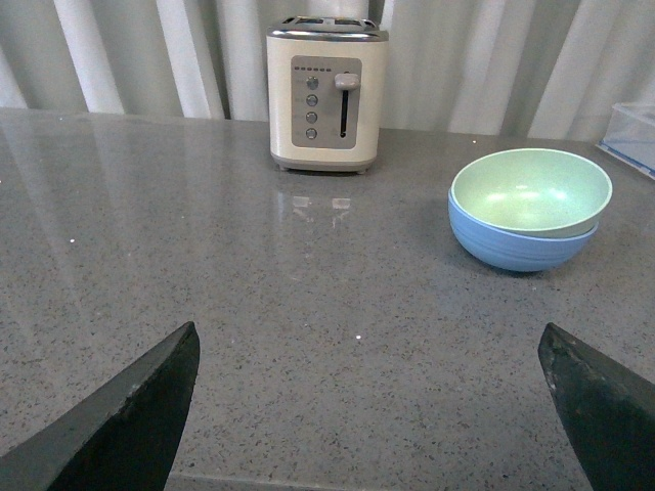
**Less than 370 millimeters from the camera: is that where point (x=472, y=108) is? (Y/N)**
N

**in the picture how much farther away point (x=189, y=45) is than point (x=463, y=476)**
about 497 millimeters

**So how far is point (x=472, y=108) from point (x=463, y=476)?**
about 686 millimeters

**Which one is less deep in the scene, point (x=397, y=202) or point (x=15, y=350)?**
point (x=15, y=350)

**Checking: how far is point (x=257, y=313) from my camera right now?**
about 333 millimeters

**How much distance separates the camera from point (x=335, y=284)?**
about 369 millimeters

